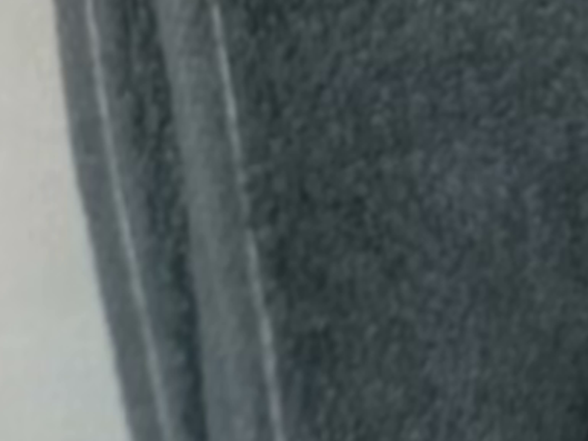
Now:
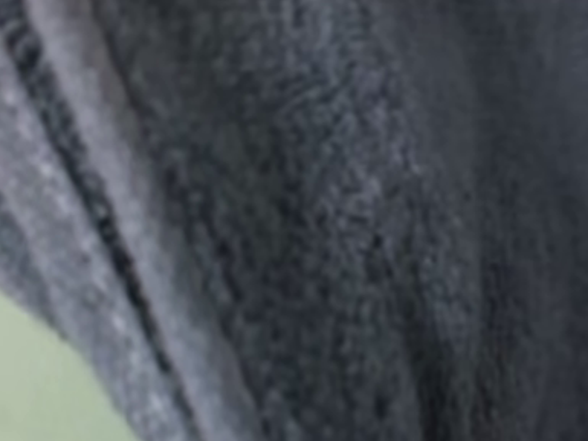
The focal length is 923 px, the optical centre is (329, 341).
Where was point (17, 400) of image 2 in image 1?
out of view
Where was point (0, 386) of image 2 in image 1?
out of view
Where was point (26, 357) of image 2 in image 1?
out of view
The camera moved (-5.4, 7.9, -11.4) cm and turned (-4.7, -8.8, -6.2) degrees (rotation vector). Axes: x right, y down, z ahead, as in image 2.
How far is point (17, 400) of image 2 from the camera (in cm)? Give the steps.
Match in image 1: out of view, so can't triangulate
Estimated depth: about 27.4 cm
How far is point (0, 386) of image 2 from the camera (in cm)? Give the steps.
Match in image 1: out of view, so can't triangulate
Estimated depth: about 27.3 cm
